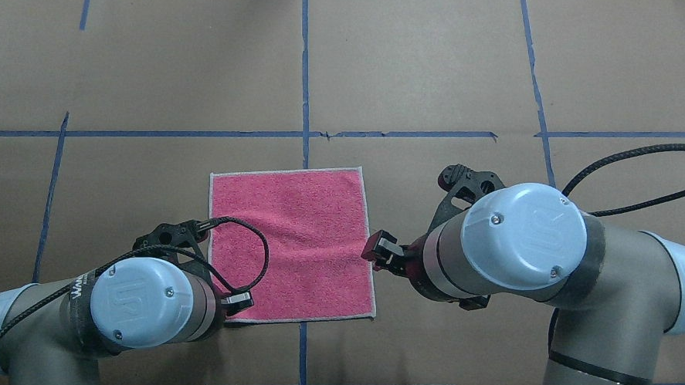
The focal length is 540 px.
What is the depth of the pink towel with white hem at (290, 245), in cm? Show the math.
Physical size: about 24.0 cm
Edges: (289, 169), (292, 321)
Apparent size = sqrt((292 - 289)^2 + (321 - 169)^2) = 152 px
Distance from the camera = focal length * physical size / apparent size = 540 * 24.0 / 152 = 85.3 cm
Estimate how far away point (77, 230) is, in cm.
83.0
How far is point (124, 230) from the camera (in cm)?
83.4
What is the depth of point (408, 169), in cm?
88.1
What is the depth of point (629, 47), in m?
0.973
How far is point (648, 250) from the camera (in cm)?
40.8
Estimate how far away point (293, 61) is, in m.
0.946
